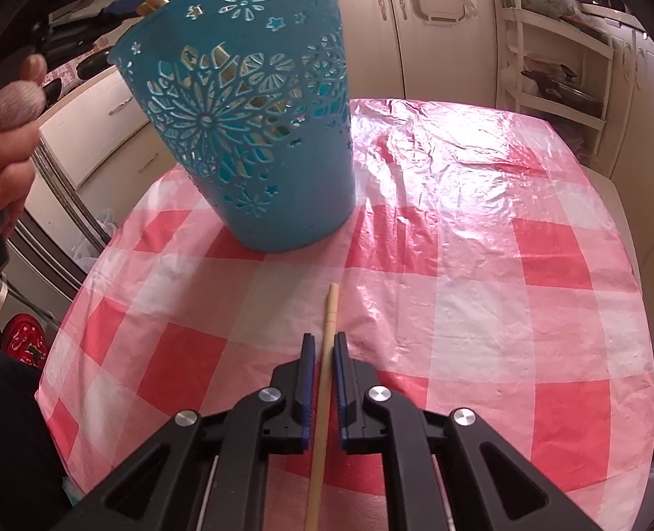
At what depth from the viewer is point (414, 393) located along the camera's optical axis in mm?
105

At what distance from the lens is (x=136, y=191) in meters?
1.00

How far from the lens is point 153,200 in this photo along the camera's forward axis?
0.27 m

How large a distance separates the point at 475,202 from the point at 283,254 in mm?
140

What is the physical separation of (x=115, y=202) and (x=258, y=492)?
1.30m

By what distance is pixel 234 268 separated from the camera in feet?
0.58

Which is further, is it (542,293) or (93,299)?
(93,299)

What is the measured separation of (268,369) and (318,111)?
129 mm

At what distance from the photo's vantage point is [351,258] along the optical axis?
0.16 metres

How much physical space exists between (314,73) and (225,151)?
5.4 cm

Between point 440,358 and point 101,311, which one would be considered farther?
point 101,311

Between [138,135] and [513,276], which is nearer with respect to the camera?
[513,276]

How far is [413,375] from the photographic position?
110mm

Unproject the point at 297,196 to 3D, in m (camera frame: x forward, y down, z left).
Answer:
(0.143, -0.037, 0.016)

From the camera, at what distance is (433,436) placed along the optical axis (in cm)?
6.0

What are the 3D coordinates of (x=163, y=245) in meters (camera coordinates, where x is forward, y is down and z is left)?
(0.214, -0.020, 0.149)

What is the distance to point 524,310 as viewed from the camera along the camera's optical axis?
11.4cm

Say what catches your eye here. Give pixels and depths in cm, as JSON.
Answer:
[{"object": "tablecloth", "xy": [479, 255], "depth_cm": 14.2}, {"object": "pale wooden chopstick", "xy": [321, 404], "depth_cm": 10.6}, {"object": "teal basket", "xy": [255, 128], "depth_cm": 10.5}]
